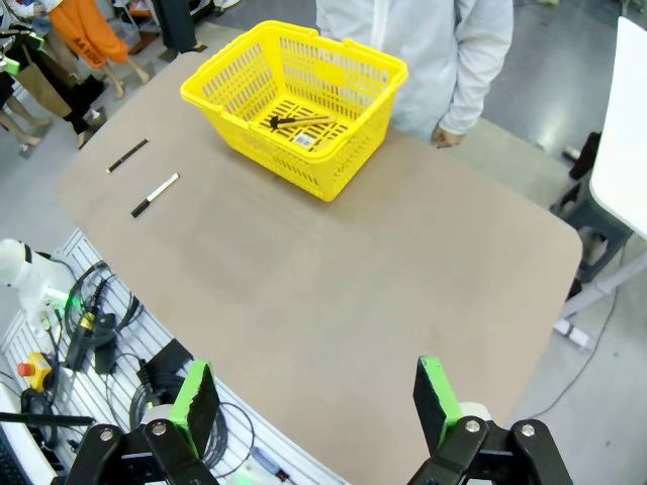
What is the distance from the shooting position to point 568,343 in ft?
4.274

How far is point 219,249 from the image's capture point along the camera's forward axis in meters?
0.702

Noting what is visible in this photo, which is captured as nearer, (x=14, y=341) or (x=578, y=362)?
(x=14, y=341)

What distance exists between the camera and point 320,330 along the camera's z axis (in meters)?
0.607

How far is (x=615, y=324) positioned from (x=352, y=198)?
1.478 metres

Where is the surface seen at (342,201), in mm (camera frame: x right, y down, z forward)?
(49, -99, 686)

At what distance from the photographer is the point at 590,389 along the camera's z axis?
1.197 m

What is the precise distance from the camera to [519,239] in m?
0.559

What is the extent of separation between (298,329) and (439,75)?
1.813ft

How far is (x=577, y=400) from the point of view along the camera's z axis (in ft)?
3.943

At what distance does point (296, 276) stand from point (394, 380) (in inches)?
9.85

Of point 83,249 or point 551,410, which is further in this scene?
point 551,410

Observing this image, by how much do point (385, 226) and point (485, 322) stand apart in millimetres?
239

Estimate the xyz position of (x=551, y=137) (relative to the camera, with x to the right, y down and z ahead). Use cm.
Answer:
(122.7, -60.8, 158.7)

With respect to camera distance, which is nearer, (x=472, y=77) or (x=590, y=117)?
(x=472, y=77)

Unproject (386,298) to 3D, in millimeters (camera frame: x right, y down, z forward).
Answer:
(116, 73, 595)

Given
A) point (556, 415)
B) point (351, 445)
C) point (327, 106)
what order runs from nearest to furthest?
point (351, 445) → point (327, 106) → point (556, 415)

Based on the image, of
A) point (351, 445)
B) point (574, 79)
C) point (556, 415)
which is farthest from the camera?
point (574, 79)

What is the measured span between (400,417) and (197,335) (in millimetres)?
386

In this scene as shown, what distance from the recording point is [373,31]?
58.8 centimetres

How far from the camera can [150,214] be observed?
0.742m

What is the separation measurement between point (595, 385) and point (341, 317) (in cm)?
139.1

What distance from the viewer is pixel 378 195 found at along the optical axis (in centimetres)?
66.9
